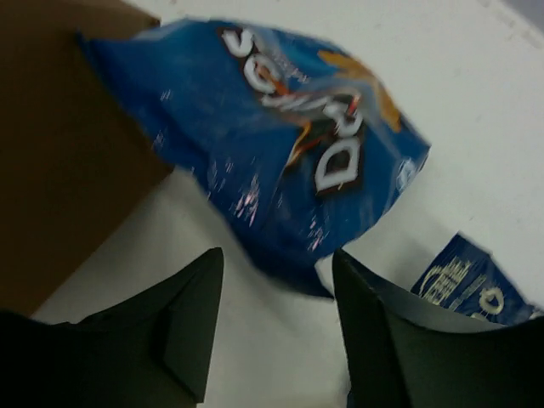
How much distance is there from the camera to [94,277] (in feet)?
0.84

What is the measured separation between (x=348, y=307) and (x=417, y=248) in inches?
7.12

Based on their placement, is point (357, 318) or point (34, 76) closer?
point (357, 318)

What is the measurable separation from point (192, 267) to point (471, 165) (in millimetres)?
275

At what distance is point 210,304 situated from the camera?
0.12m

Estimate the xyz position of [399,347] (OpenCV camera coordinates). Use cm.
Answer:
(2.5, 2.8, 6.8)

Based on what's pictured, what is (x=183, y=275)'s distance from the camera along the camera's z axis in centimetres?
10.9

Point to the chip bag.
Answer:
(289, 144)

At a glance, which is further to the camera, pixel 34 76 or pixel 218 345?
pixel 218 345

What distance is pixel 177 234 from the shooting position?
267mm

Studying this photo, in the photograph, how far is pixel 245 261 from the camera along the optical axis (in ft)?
0.87

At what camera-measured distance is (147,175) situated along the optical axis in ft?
0.81

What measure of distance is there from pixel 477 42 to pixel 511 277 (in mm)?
227

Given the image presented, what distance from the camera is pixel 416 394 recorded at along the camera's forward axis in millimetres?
65

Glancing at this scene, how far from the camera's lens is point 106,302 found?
0.25 metres

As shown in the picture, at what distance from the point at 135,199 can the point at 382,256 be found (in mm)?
201

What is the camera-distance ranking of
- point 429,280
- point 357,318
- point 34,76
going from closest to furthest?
1. point 357,318
2. point 34,76
3. point 429,280

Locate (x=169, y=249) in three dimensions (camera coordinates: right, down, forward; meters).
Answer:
(-0.087, 0.032, 0.264)
